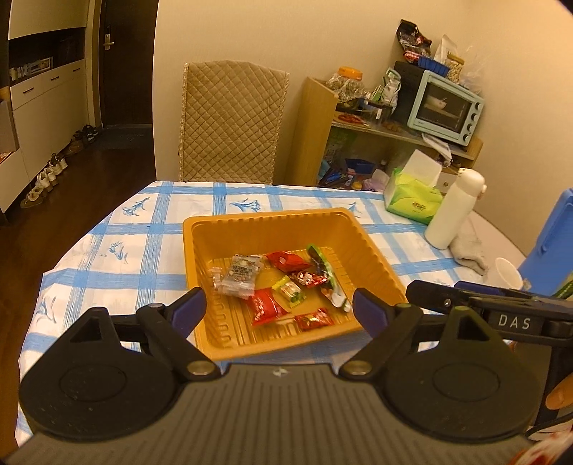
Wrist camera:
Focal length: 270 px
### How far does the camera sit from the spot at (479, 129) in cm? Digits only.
107.5

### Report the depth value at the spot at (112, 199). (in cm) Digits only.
161.7

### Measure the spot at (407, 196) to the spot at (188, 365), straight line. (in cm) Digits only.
60.8

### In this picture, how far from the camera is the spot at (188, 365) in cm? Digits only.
6.0

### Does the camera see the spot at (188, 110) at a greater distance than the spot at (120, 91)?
No.

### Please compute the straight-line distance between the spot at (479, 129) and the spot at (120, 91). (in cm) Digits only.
323.9

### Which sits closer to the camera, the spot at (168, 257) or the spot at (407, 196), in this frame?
spot at (168, 257)

